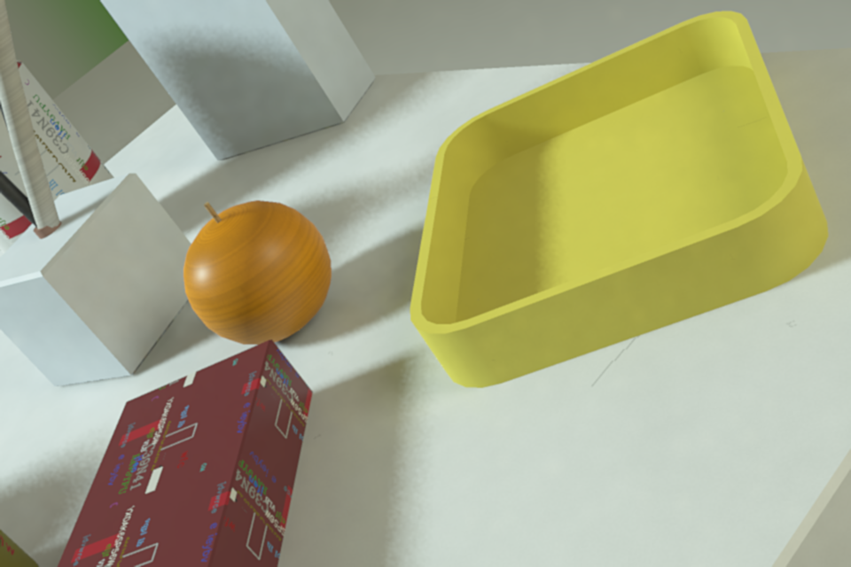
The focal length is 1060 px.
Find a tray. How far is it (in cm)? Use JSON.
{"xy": [611, 200], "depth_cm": 43.5}
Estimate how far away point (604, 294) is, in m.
0.356
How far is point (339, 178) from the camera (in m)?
0.608
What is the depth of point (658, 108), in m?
0.475
